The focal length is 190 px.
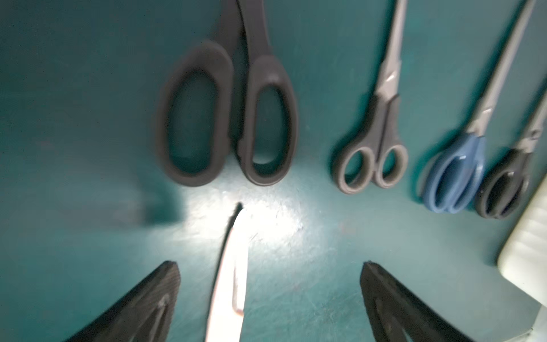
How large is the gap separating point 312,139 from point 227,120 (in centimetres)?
5.6

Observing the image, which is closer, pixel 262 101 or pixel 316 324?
pixel 262 101

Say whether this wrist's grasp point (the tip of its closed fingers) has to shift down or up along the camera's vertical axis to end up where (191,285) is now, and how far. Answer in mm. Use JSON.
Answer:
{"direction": "down", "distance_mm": 26}

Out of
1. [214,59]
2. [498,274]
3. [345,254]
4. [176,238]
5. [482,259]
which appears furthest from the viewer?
[498,274]

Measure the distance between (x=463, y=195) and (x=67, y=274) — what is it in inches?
12.25

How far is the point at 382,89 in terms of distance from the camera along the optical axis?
4.84 inches

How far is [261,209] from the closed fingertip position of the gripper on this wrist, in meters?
0.04

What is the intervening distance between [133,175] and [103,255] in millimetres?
48

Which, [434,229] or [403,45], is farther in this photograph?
[434,229]

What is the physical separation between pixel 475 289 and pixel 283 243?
346mm

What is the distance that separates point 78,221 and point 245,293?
0.372ft

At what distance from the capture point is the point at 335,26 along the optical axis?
10.7 centimetres

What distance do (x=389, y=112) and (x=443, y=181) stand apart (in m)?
0.10

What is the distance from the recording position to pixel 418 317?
0.203 ft

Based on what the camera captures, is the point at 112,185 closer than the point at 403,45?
Yes

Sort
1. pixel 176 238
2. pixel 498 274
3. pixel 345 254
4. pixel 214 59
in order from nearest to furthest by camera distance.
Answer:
pixel 214 59 < pixel 176 238 < pixel 345 254 < pixel 498 274

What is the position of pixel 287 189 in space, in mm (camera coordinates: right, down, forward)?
(11, 15, 129)

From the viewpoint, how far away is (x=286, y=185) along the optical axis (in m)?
0.13

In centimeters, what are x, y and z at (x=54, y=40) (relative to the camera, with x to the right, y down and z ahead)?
(-8.5, -4.6, 7.5)

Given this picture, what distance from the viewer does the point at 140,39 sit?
83 mm

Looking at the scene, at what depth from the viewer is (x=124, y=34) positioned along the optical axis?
81mm

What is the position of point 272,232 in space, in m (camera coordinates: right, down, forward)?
(0.002, 0.044, 0.136)

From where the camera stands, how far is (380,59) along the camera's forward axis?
12.2 cm

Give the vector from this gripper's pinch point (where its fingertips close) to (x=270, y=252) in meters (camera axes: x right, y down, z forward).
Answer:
(0.000, 0.010, 0.046)

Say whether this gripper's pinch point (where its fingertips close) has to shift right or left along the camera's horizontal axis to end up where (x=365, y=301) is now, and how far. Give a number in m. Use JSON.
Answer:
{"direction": "right", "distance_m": 0.047}

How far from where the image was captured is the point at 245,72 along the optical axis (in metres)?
0.10

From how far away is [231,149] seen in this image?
10.9 cm
